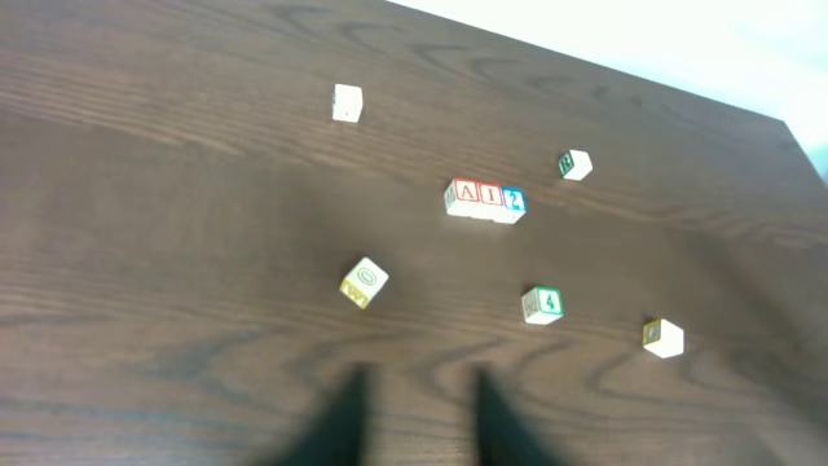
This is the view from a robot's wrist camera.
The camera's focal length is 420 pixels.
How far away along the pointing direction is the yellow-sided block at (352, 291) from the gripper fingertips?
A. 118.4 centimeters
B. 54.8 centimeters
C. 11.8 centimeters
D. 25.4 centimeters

D. 25.4 centimeters

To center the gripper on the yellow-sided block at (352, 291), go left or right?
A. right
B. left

B. left

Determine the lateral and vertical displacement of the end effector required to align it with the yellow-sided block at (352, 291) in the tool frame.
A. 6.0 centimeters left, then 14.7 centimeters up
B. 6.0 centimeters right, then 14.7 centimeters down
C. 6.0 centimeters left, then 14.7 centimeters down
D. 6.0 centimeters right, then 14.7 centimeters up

C. 6.0 centimeters left, then 14.7 centimeters down

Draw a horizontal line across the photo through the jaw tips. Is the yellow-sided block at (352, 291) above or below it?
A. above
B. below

A. above

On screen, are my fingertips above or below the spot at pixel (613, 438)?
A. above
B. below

A. above

